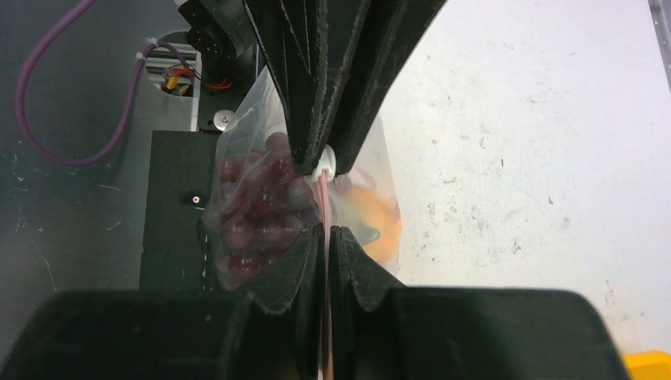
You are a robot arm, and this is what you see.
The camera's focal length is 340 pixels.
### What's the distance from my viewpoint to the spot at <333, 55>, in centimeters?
10.4 centimeters.

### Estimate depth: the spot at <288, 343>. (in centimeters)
6.2 centimeters.

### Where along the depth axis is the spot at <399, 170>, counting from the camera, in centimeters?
47.4 centimeters.

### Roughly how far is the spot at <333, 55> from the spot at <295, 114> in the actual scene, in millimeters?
32 millimeters.

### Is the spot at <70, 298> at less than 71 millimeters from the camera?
Yes.

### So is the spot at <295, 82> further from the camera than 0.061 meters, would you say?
Yes.

